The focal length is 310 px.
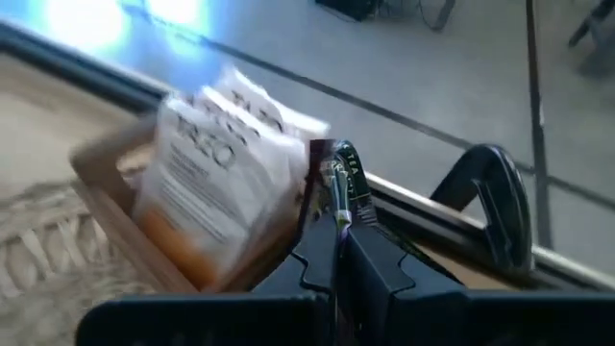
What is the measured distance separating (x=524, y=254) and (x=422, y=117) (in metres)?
1.70

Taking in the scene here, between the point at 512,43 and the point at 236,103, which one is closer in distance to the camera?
the point at 236,103

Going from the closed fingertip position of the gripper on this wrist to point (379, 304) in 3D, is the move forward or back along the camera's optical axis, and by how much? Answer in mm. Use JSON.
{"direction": "back", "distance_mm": 42}

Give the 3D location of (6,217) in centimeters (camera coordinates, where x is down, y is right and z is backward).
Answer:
(2.4, -17.3, -17.4)

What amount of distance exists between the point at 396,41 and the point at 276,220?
8.106 ft

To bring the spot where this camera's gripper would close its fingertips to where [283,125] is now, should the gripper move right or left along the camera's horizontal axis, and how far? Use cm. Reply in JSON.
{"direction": "left", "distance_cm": 2.4}

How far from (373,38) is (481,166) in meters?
2.31

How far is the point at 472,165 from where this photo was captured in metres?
0.23

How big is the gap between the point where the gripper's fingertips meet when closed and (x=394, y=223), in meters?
0.11

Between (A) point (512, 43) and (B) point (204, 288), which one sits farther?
(A) point (512, 43)

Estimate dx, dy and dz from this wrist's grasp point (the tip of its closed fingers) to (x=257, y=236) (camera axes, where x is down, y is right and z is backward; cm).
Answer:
(1.0, -3.6, -3.1)

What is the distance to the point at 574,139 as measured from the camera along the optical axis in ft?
6.11

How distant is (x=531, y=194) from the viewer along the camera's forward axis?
1.52 m

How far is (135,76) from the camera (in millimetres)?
246

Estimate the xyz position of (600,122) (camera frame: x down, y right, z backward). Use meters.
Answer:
(-0.338, 1.875, -2.026)

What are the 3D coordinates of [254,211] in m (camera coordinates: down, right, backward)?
(0.017, -0.026, -0.137)

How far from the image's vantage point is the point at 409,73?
205.3cm

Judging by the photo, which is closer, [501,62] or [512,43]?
[501,62]

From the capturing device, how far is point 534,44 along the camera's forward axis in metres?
2.67

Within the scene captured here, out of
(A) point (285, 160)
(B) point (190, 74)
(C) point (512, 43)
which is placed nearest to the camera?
(A) point (285, 160)

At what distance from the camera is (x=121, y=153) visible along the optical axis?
0.512 ft

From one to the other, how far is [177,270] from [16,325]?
8.3 centimetres

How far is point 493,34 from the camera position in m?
2.68

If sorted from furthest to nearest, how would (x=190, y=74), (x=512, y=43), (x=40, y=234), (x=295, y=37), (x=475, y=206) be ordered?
1. (x=512, y=43)
2. (x=295, y=37)
3. (x=190, y=74)
4. (x=475, y=206)
5. (x=40, y=234)

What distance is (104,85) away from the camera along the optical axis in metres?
0.24

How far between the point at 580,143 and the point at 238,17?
236.6 centimetres

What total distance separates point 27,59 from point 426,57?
2.35 metres
